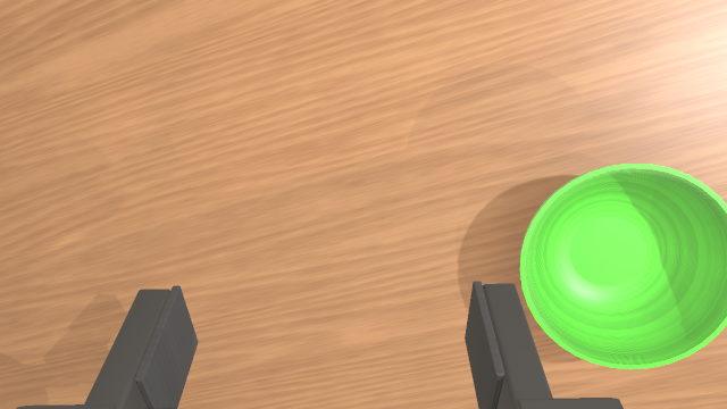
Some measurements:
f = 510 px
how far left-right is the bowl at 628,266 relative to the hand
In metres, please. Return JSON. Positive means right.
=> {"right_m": 0.198}
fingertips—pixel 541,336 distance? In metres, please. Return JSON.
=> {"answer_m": 0.309}
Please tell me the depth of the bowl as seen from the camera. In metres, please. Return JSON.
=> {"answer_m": 0.366}
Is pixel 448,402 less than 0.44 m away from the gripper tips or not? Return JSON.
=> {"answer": true}
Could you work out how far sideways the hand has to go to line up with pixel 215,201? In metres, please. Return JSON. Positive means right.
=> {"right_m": -0.112}
